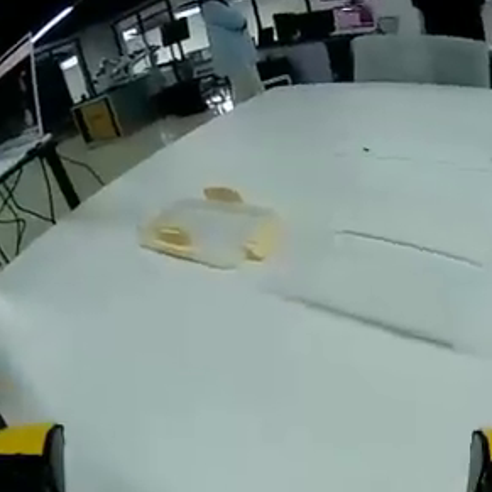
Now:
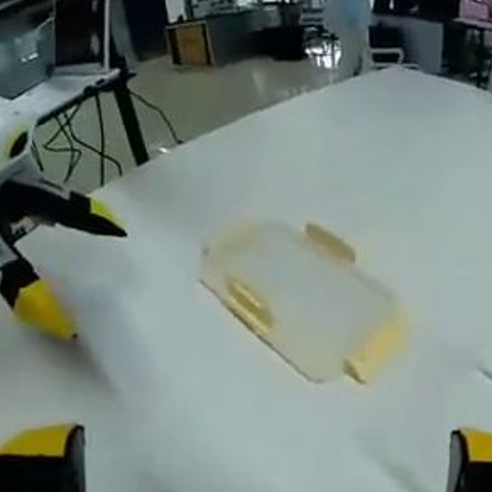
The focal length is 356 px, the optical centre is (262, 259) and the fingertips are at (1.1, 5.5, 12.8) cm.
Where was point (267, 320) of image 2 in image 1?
[187, 241]
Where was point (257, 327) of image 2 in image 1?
[181, 251]
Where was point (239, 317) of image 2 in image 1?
[168, 253]
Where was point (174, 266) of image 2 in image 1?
[118, 243]
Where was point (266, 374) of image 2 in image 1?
[192, 274]
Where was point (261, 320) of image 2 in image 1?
[182, 244]
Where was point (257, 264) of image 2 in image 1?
[175, 219]
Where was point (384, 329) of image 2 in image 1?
[268, 224]
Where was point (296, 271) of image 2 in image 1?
[203, 219]
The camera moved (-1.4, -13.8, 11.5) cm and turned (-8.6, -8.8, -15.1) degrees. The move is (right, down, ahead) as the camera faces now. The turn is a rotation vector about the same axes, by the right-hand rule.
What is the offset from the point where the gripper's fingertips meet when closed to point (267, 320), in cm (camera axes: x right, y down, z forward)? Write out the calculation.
Same point in image 1: (187, 241)
Lens distortion: small
Corrected for the turn = (187, 241) rotated by (8.6, 8.8, 15.1) degrees = (255, 176)
Disparity in y = 176 - 320 = -144 px
Pixels from centre = 176 - 259 = -83 px
Depth = (focal length * move down - pixels from centre * move ahead) / disparity = (356 * (-13.8) - (-83) * 11.5) / (-144) = (-4912.8 - (-954.5)) / (-144) = -3958.3 / (-144) = 27.5 cm
Right of the camera = (x - centre x) * depth / focal length = (267 - 262) * 27.5 / 356 = 0.4 cm
Down from the camera = (y - centre y) * depth / focal length = (320 - 259) * 27.5 / 356 = 4.7 cm
From the fingertips = (right, down, depth) - fingertips = (0.4, 4.7, 27.5) - (1.1, 5.5, 12.8) = (-0.7, -0.8, 14.7) cm
Is that point where the fingertips would close? no
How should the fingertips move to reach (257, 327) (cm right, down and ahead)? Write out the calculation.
Same point in image 1: (181, 251)
Lens distortion: small
Corrected for the turn = (181, 251) rotated by (8.6, 8.8, 15.1) degrees = (247, 184)
Disparity in y = 184 - 327 = -143 px
Pixels from centre = 184 - 259 = -75 px
Depth = (focal length * move down - pixels from centre * move ahead) / disparity = (356 * (-13.8) - (-75) * 11.5) / (-143) = (-4912.8 - (-862.5)) / (-143) = -4050.3 / (-143) = 28.3 cm
Right of the camera = (x - centre x) * depth / focal length = (257 - 262) * 28.3 / 356 = -0.4 cm
Down from the camera = (y - centre y) * depth / focal length = (327 - 259) * 28.3 / 356 = 5.4 cm
From the fingertips = (right, down, depth) - fingertips = (-0.4, 5.4, 28.3) - (1.1, 5.5, 12.8) = (-1.5, -0.1, 15.5) cm
Is that point where the fingertips would close? no
